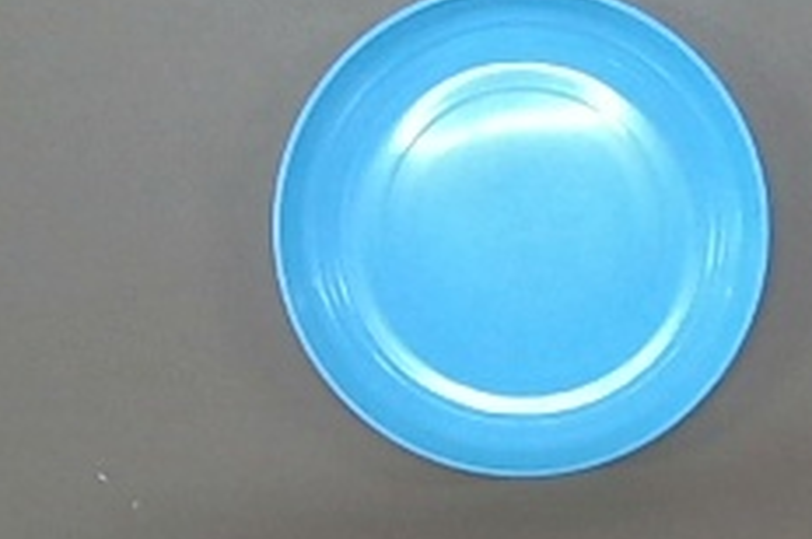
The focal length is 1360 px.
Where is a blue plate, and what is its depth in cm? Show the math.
Pixel: (523, 204)
Edge pixels: (274, 229), (768, 229)
Size in pixels = 768 - 274 = 494 px
Physical size ≈ 19.7 cm
Depth = focal length · physical size / size in pixels = 1360 · 19.7 / 494 = 54.2 cm
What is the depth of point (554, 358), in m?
0.56
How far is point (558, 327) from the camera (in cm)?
56.3
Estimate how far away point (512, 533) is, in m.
0.58
